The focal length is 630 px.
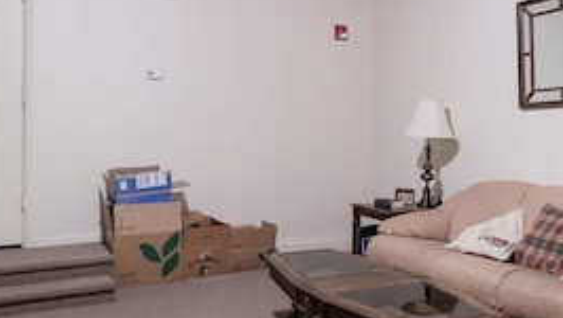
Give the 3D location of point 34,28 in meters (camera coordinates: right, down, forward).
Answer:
(-1.69, -0.91, 4.81)

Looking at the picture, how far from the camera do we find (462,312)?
2.31m

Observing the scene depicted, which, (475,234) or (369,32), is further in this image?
(369,32)

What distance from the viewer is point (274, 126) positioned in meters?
5.52

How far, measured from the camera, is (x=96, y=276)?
4433mm

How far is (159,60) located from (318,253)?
7.60ft

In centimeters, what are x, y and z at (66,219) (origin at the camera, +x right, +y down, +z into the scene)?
(-154, 45, 493)

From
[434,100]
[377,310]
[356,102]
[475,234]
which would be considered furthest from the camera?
[356,102]

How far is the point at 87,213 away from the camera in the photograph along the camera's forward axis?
4.99 m

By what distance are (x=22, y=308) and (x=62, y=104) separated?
1521 mm

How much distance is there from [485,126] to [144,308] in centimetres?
261

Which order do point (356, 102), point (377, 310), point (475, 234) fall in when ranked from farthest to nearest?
point (356, 102) → point (475, 234) → point (377, 310)

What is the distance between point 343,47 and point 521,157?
7.25 ft

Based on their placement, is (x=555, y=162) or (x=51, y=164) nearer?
(x=555, y=162)

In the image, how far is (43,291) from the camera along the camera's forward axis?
4166 mm

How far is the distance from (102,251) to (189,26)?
6.10ft

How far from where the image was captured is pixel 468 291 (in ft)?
10.2

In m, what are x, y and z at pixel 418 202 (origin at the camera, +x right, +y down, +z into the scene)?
(1.09, 0.34, 4.88)

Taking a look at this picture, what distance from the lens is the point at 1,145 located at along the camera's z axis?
15.7 feet

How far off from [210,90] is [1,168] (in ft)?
5.25

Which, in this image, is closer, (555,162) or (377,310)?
(377,310)

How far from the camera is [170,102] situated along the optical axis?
518 centimetres

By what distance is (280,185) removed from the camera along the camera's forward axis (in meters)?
5.54
